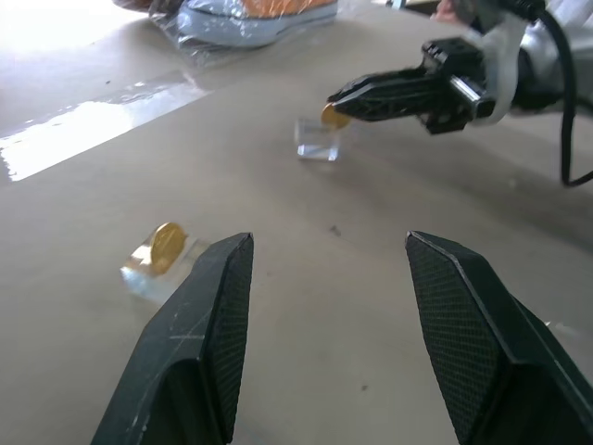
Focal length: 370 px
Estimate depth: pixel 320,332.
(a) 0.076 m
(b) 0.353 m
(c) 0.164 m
(c) 0.164 m
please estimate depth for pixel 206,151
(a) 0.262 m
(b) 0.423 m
(a) 0.262 m
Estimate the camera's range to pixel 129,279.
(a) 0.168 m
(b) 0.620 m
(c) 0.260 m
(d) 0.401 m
(a) 0.168 m
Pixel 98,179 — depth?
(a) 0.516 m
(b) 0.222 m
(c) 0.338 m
(b) 0.222 m
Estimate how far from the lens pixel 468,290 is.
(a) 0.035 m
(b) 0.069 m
(b) 0.069 m
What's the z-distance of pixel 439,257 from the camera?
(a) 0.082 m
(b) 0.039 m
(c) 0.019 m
(a) 0.082 m
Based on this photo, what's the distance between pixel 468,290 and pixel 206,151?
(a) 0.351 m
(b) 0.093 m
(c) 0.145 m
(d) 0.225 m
(d) 0.225 m
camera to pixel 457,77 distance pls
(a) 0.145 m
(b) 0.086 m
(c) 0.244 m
(c) 0.244 m
